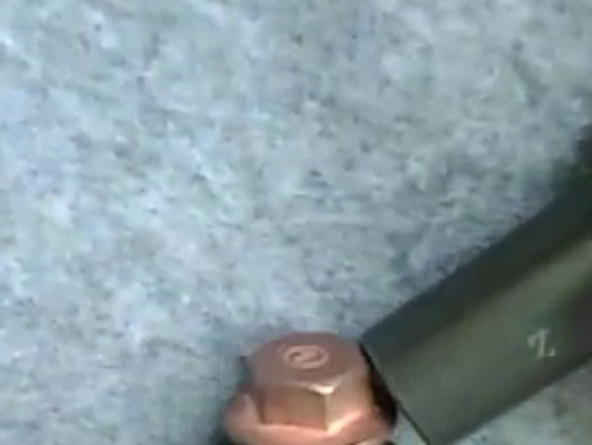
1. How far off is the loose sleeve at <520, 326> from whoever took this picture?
10.4 centimeters.
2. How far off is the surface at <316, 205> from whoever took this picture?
11.3 centimeters.
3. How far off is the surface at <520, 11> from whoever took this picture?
11.0 centimeters.
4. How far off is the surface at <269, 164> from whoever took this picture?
11.1 centimeters.
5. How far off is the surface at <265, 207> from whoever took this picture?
11.2 centimeters.
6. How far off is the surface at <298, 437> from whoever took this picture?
10.5 centimeters.
